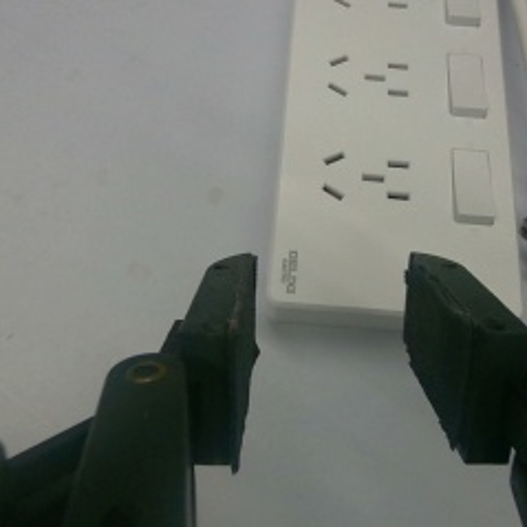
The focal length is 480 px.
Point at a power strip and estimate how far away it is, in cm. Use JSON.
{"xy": [398, 181], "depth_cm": 17.2}
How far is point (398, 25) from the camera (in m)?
0.195
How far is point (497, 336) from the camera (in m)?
0.073
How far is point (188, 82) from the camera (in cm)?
21.4
